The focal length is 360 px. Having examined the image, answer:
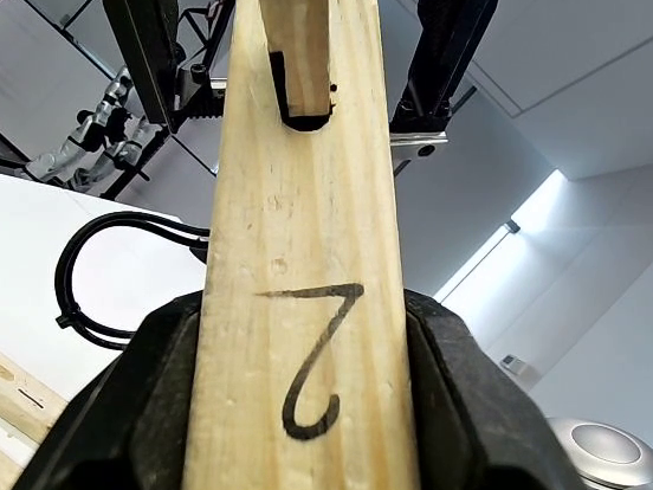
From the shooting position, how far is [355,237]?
0.257 feet

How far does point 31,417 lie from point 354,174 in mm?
346

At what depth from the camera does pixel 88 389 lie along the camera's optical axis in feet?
0.205

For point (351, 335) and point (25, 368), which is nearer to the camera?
point (351, 335)

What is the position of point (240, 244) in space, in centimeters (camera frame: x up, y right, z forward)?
(0.0, -1.9, 7.7)

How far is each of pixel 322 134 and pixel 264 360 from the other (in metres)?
0.054

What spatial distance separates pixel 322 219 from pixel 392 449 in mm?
47

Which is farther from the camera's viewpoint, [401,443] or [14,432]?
[14,432]

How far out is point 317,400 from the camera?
6.4 cm

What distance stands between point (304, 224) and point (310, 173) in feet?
0.043

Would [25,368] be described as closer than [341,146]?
No

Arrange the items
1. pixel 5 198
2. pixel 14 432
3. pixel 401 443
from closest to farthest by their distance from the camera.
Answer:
pixel 401 443 → pixel 14 432 → pixel 5 198

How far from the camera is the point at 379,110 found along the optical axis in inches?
3.71

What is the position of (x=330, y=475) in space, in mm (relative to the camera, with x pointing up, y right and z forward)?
(-40, 1, 60)

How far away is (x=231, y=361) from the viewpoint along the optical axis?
6.6 centimetres

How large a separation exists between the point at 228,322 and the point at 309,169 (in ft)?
0.128

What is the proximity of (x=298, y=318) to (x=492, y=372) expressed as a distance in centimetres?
3.7

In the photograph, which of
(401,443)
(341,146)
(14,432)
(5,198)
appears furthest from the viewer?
(5,198)

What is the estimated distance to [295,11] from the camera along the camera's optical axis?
0.069 metres

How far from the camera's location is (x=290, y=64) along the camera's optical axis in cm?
7.8

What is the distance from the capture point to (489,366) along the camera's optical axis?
66 millimetres

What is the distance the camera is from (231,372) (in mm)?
65

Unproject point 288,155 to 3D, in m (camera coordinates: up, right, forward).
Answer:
(0.021, -0.009, 0.085)
